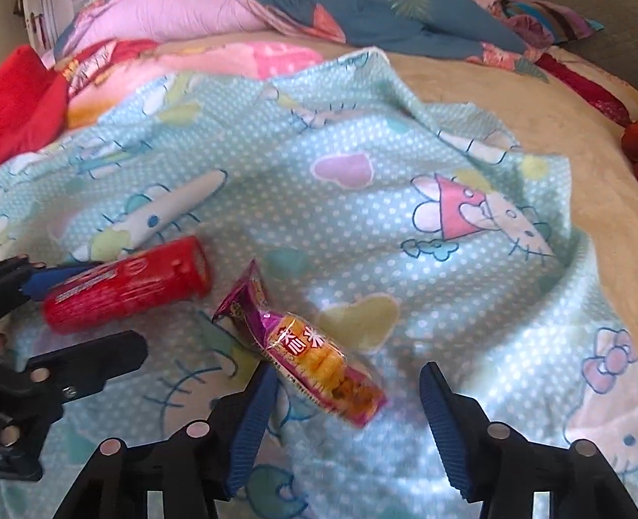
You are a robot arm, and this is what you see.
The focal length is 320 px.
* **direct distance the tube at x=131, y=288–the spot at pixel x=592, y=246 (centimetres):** 26.5
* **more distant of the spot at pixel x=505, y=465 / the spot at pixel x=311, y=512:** spot at pixel x=311, y=512
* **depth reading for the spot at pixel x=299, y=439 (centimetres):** 10.5
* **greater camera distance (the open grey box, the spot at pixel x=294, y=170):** No open grey box visible.
